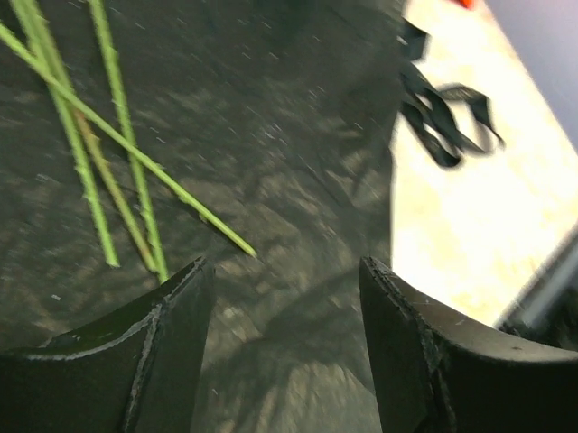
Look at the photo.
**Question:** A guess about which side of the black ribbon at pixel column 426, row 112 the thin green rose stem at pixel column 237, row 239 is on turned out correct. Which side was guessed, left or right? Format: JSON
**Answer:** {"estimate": "left"}

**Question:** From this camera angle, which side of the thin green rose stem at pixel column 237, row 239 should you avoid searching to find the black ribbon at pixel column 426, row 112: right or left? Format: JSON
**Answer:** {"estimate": "left"}

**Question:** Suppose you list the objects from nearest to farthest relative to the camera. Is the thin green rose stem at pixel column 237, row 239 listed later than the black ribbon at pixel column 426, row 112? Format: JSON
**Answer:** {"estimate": "no"}

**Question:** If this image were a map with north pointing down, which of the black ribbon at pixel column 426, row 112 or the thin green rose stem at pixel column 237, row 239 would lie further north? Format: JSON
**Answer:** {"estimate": "the thin green rose stem"}

